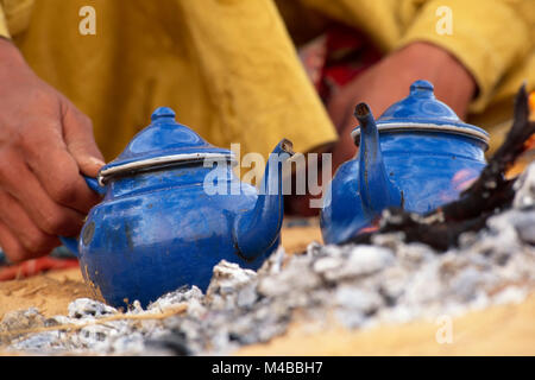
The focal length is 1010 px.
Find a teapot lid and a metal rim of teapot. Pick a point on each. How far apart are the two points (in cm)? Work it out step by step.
Teapot lid: at (425, 115), depth ≈ 65.6 cm
Metal rim of teapot: at (426, 127), depth ≈ 64.4 cm
Difference across the image ≈ 0.9 cm
Depth difference = 65.6 - 64.4 = 1.2 cm
Straight-line distance = √(difference across the image² + depth difference²) = √(0.9² + 1.2²) = 1.5 cm
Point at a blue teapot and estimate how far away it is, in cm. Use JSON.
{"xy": [174, 214], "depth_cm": 65.5}
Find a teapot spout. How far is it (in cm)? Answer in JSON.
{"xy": [264, 209], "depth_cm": 64.0}
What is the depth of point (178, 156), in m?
0.663
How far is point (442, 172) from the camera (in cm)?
62.8
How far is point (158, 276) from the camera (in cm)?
65.0
